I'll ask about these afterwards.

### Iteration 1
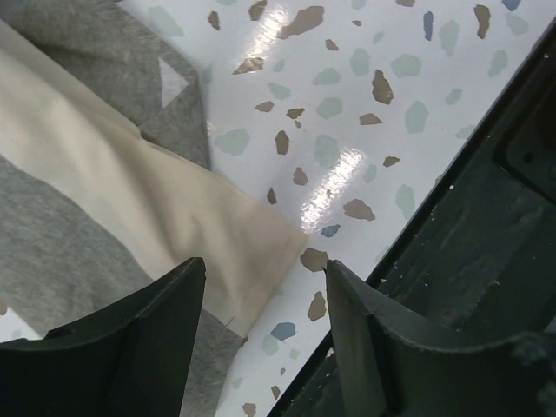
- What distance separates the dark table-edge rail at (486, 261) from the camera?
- Roughly 216 millimetres
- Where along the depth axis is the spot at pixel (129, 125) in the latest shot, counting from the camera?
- Roughly 192 millimetres
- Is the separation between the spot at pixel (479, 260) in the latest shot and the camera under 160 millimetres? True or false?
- False

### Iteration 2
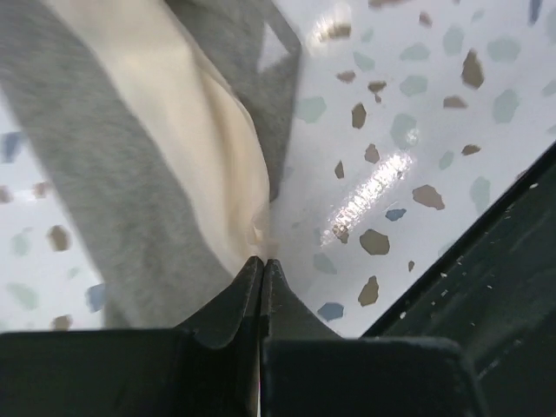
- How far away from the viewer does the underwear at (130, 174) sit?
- Roughly 196 millimetres
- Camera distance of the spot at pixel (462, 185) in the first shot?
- Roughly 211 millimetres
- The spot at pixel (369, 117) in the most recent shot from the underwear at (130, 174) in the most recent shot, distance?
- Roughly 141 millimetres

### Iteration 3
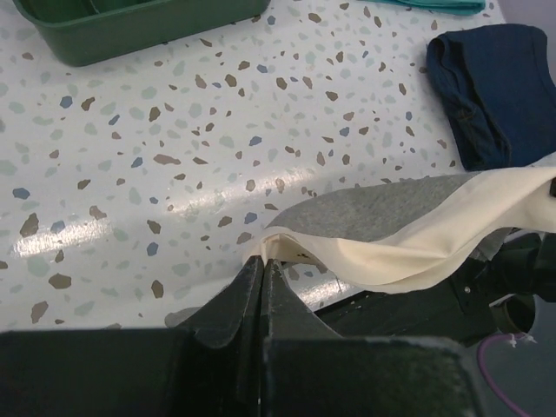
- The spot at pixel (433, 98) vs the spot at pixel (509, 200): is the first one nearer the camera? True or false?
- False

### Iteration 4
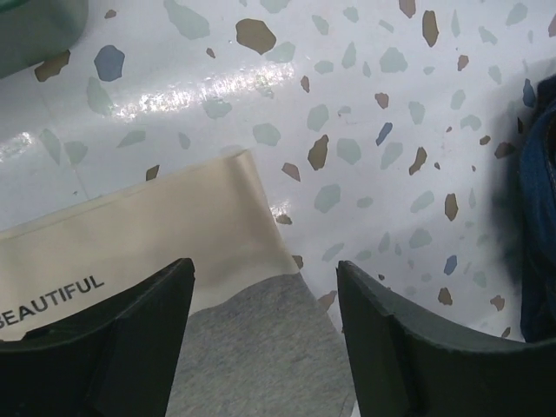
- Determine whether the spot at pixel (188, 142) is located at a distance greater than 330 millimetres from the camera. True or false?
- False

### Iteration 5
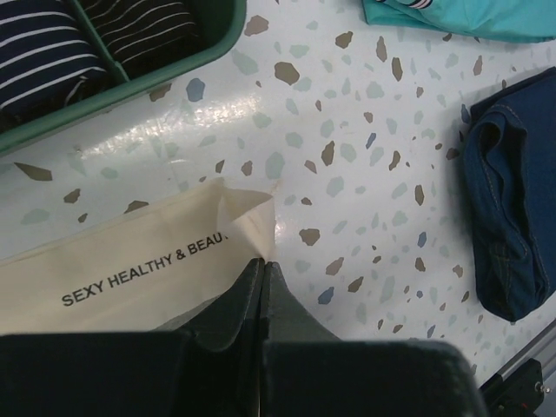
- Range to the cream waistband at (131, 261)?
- Roughly 214 millimetres
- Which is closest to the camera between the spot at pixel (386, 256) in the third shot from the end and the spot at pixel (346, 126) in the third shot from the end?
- The spot at pixel (386, 256) in the third shot from the end
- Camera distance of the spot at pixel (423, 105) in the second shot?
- Roughly 191 millimetres
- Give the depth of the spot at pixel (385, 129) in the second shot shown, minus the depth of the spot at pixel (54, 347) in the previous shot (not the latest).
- 136 millimetres
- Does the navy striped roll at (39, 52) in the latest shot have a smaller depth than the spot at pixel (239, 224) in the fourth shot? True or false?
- True
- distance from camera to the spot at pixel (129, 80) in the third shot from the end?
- Roughly 411 millimetres
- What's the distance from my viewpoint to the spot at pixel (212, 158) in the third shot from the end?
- Roughly 425 millimetres
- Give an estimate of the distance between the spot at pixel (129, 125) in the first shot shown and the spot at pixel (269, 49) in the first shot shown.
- Roughly 91 millimetres
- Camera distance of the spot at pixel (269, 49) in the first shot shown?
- Roughly 194 millimetres
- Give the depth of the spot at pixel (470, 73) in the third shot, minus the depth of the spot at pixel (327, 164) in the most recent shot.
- 245 millimetres
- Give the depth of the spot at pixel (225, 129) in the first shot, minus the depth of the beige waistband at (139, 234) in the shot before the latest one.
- 26 millimetres
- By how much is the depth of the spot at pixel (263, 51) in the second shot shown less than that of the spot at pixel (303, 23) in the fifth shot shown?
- 66 millimetres
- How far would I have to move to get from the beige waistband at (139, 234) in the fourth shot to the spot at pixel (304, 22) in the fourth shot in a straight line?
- Roughly 141 millimetres
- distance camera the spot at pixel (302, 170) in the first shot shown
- Roughly 204 millimetres
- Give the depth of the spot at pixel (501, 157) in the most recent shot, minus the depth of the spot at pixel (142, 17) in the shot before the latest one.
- 180 millimetres
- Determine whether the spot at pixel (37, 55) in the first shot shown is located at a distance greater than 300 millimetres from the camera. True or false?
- False
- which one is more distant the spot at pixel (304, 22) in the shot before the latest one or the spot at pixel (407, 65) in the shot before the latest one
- The spot at pixel (407, 65) in the shot before the latest one
